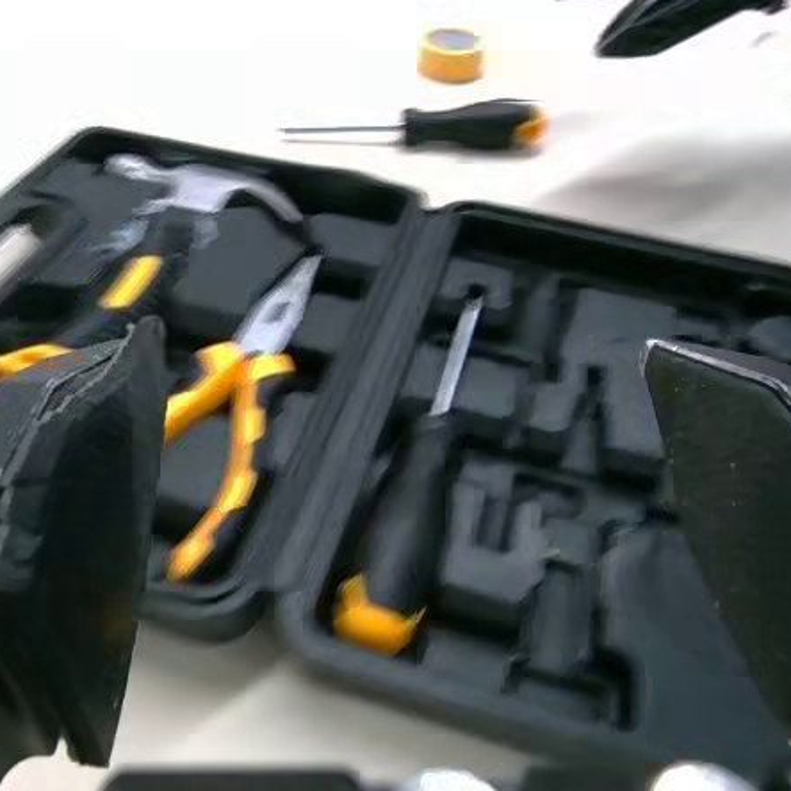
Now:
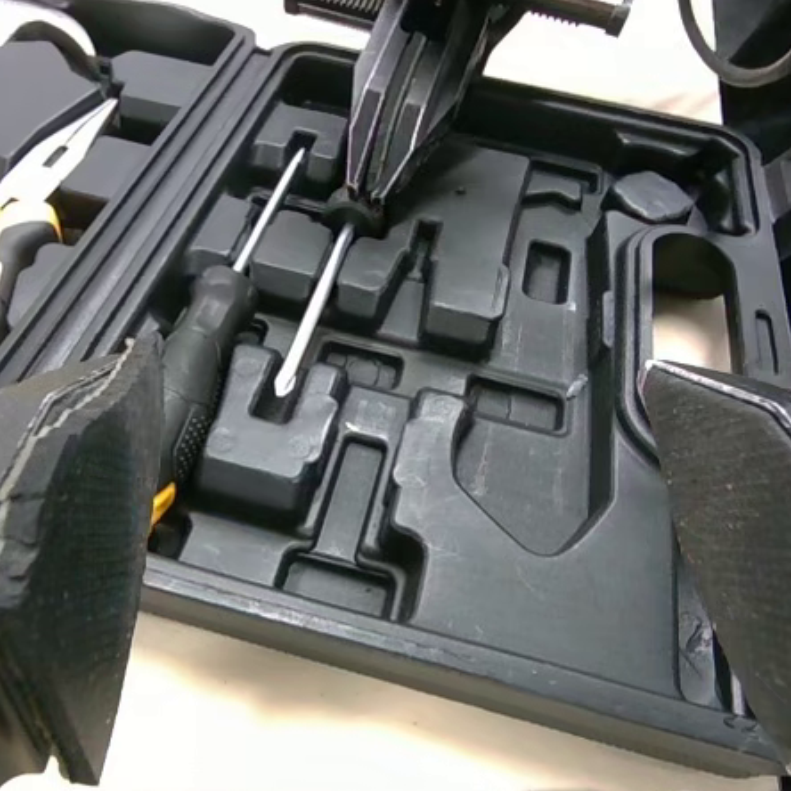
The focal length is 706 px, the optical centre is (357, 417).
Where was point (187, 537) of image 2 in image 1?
[426, 649]
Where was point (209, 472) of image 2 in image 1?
[442, 595]
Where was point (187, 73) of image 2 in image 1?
[376, 234]
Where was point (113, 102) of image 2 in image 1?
[316, 261]
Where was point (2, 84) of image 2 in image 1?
[226, 248]
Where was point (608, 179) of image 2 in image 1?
[746, 323]
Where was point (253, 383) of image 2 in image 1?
[471, 515]
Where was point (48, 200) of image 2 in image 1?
[285, 352]
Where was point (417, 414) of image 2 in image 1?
[607, 541]
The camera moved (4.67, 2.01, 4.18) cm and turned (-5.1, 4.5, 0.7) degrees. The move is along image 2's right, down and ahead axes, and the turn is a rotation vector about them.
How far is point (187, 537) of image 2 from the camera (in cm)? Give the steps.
Match in image 1: (426, 649)
Lens distortion: small
Corrected for the turn = (426, 649) rotated by (5.1, -4.5, -0.7) degrees = (372, 580)
Disparity in x = 372 − 187 = 185 px
Pixels from centre = 372 − 357 = 15 px
Depth = (focal length × move right − pixels from centre × move ahead) / disparity = (706 × 4.67 − 15 × 4.18) / 185 = (3297.02 − 62.7) / 185 = 3234.32 / 185 = 17.5 cm
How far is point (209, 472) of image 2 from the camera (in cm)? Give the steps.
Match in image 1: (442, 595)
Lens distortion: small
Corrected for the turn = (442, 595) rotated by (5.1, -4.5, -0.7) degrees = (387, 528)
Disparity in x = 387 − 209 = 178 px
Pixels from centre = 387 − 357 = 30 px
Depth = (focal length × move right − pixels from centre × move ahead) / disparity = (706 × 4.67 − 30 × 4.18) / 178 = (3297.02 − 125.4) / 178 = 3171.62 / 178 = 17.8 cm
